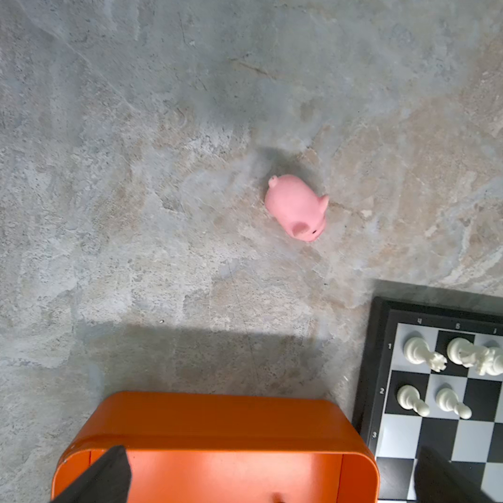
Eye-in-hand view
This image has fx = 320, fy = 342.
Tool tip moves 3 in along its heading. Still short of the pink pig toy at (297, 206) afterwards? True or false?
True.
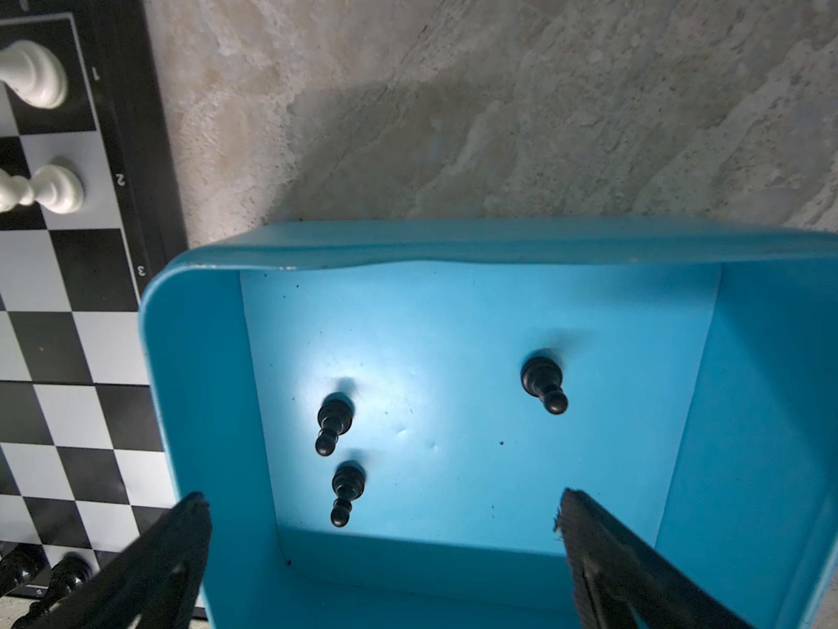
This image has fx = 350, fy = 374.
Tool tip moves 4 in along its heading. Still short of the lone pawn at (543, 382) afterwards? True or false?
False.
